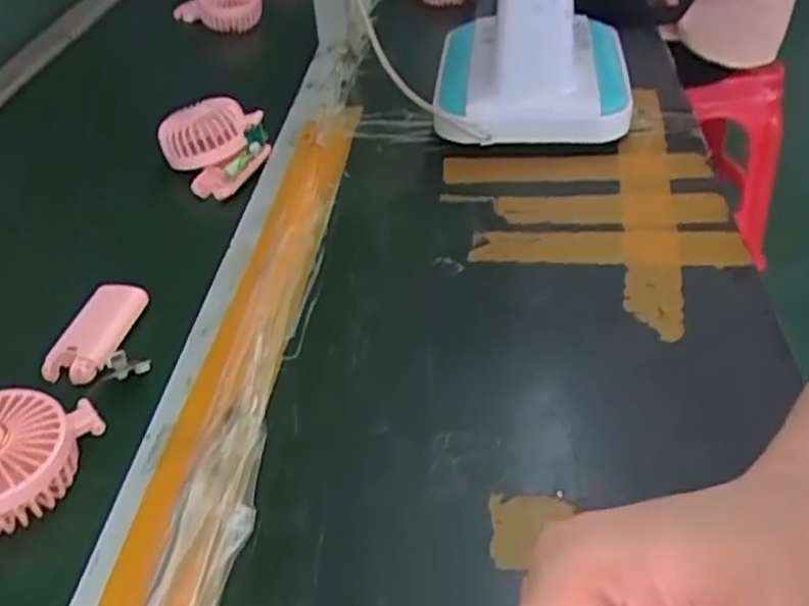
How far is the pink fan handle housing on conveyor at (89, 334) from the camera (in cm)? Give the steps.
Edge pixels: (41, 367), (149, 367)
Actual size ≈ 8.3 cm
Apparent size = 149 - 41 = 108 px
Focal length ≈ 750 px
Distance = focal length · actual size / apparent size = 750 · 8.3 / 108 = 57.6 cm
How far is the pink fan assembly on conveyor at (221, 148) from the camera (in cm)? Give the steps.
Edge pixels: (160, 148), (272, 148)
Actual size ≈ 11.0 cm
Apparent size = 272 - 160 = 112 px
Distance = focal length · actual size / apparent size = 750 · 11.0 / 112 = 73.7 cm
